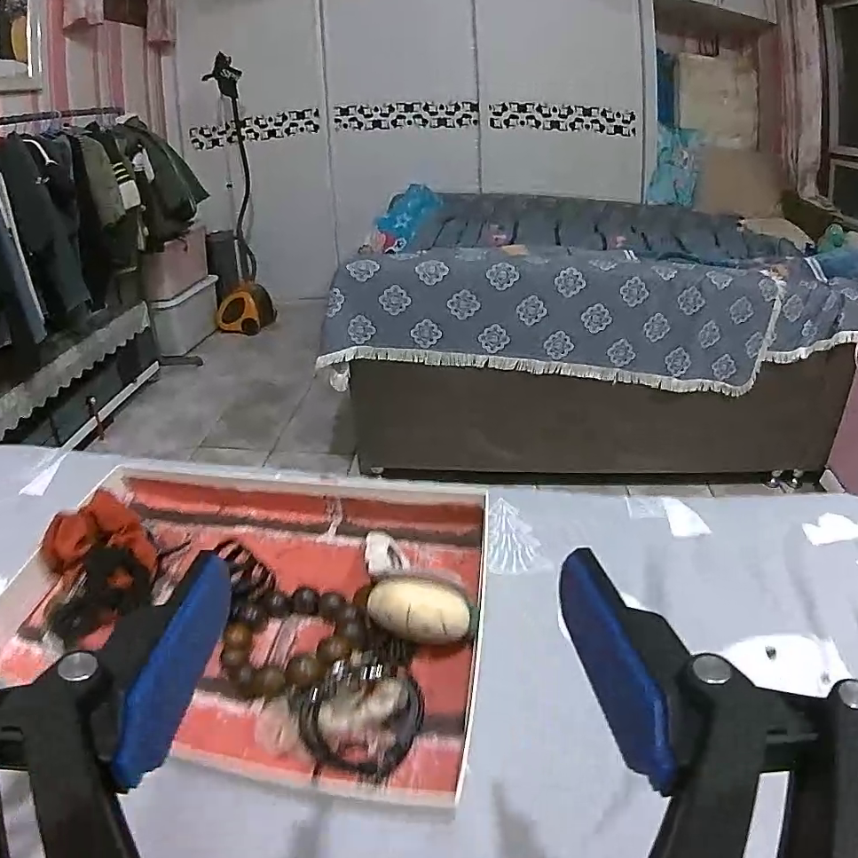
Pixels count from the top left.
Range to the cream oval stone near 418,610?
The camera sees the cream oval stone near 418,610 at a depth of 279 mm.
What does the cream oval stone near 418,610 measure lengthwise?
In real life, the cream oval stone near 418,610 is about 60 mm long.
